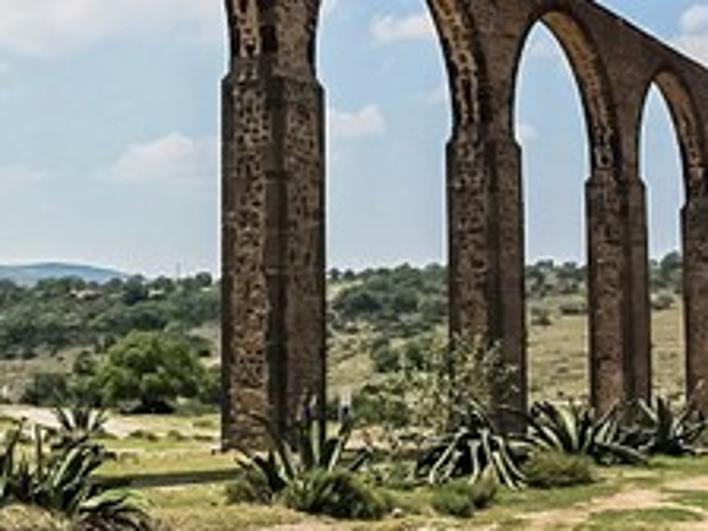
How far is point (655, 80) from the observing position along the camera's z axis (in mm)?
25429

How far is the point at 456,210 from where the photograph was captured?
1952cm

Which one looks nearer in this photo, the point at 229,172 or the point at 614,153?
the point at 229,172

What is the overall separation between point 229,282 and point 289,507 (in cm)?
543

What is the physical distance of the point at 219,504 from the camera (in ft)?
31.5

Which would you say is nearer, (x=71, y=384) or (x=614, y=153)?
(x=614, y=153)

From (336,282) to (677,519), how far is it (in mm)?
51505

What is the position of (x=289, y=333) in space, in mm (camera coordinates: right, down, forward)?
(-637, 669, 14518)

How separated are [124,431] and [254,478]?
993cm

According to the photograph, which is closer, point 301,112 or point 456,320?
point 301,112

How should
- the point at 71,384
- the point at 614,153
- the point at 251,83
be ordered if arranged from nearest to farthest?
1. the point at 251,83
2. the point at 614,153
3. the point at 71,384

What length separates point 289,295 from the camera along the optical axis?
47.9ft

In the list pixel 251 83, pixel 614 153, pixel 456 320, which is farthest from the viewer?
pixel 614 153

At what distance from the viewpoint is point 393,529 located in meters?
9.24

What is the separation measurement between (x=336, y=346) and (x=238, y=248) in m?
26.8

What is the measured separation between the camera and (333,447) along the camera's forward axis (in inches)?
417

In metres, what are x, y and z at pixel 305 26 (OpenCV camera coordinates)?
(-0.51, -2.51, 15.43)

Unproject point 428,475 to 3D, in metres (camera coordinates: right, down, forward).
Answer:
(0.57, 1.65, 11.83)

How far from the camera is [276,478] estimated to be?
33.3 ft

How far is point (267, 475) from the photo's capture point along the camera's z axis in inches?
401

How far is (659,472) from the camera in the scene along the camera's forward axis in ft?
47.1

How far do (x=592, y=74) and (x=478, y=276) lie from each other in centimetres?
509

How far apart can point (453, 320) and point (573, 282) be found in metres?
40.3
